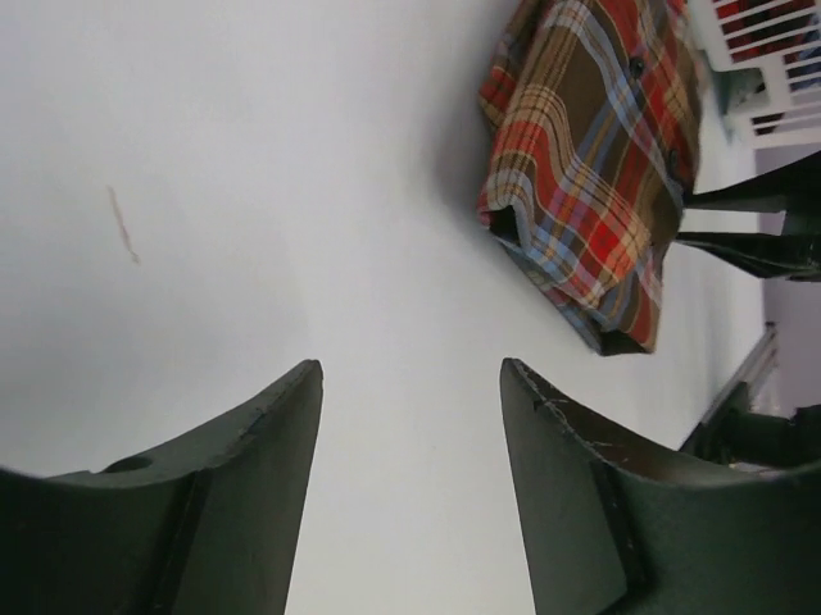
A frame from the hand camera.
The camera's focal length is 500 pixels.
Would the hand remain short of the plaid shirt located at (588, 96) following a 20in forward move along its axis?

no

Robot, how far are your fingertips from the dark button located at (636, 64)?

10.5in

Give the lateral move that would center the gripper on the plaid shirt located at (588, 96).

3.9in to the right

